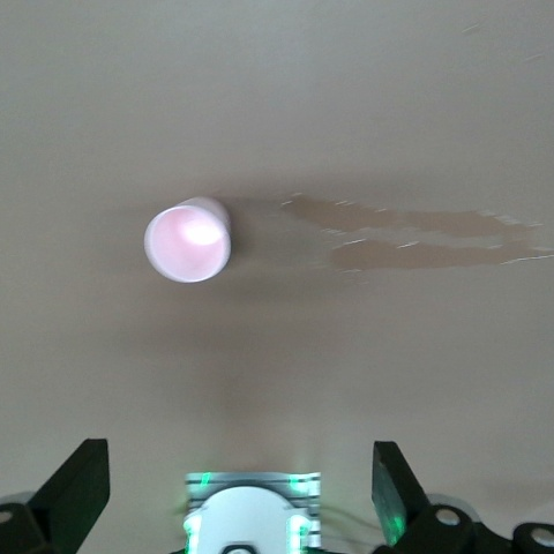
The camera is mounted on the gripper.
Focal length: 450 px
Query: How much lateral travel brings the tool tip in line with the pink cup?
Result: Measured left/right from the fingertips, the pink cup sits 8.3 cm left.
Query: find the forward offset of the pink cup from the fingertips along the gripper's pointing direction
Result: Only counting the approach direction, the pink cup is forward of the fingertip plane by 34.0 cm.
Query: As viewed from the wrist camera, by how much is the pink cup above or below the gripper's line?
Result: In the gripper's own frame, the pink cup's up/down displacement from the approach line is 8.2 cm up.
